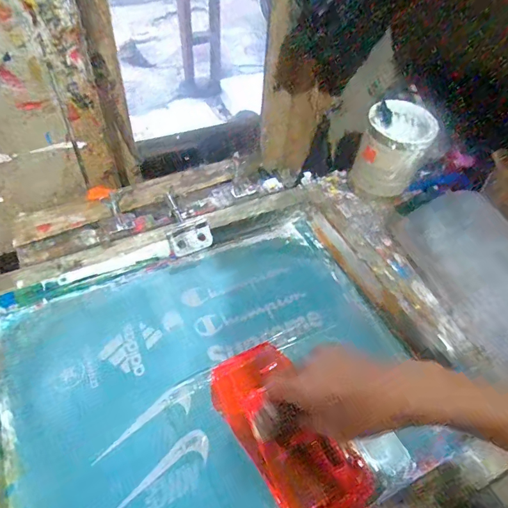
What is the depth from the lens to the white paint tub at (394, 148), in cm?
68.6
